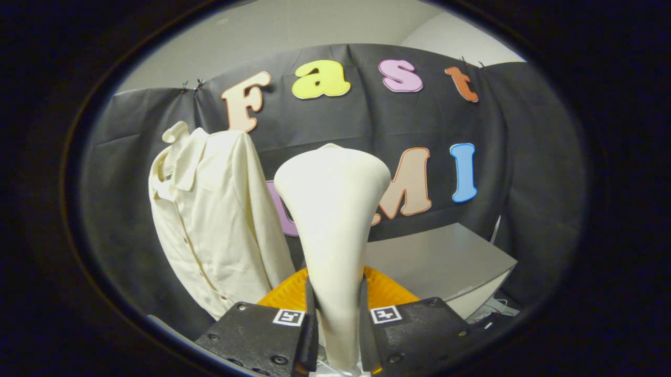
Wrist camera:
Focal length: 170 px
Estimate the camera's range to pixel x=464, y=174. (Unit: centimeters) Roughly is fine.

61 cm

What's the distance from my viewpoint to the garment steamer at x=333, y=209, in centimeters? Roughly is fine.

11 cm

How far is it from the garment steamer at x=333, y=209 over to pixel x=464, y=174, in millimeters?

762 mm

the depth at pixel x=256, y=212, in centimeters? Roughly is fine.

27 cm

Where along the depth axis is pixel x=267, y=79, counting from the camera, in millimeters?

541 mm

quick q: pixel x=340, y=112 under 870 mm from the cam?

yes

